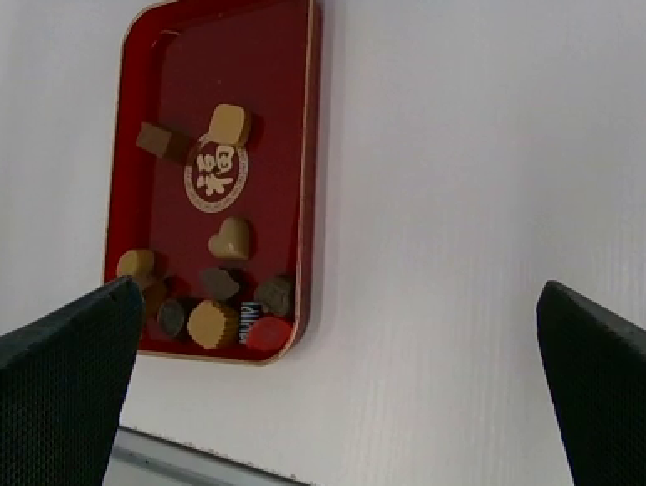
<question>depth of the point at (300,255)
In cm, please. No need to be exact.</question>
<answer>37 centimeters</answer>
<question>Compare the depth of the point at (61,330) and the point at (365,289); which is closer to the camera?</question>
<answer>the point at (61,330)</answer>
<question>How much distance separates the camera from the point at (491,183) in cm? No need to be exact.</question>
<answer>33 centimeters</answer>
